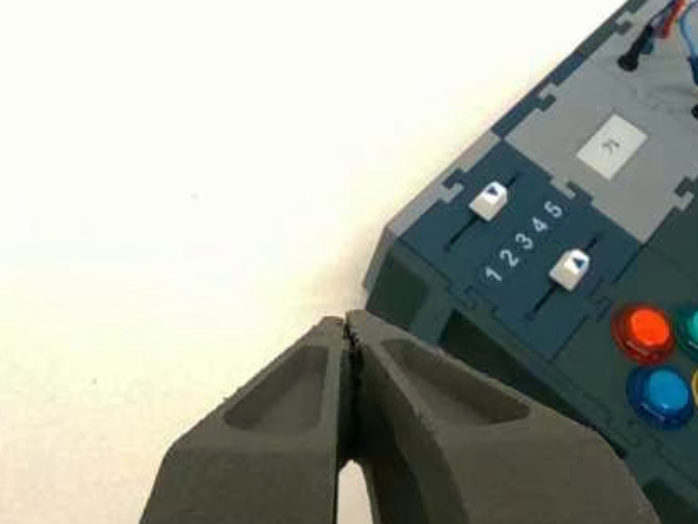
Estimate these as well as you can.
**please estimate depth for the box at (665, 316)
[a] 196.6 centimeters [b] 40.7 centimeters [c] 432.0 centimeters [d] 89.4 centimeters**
[b] 40.7 centimeters

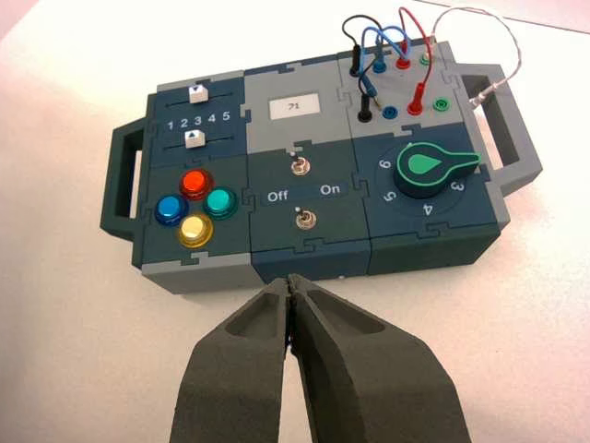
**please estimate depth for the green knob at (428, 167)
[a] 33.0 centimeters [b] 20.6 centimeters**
[a] 33.0 centimeters

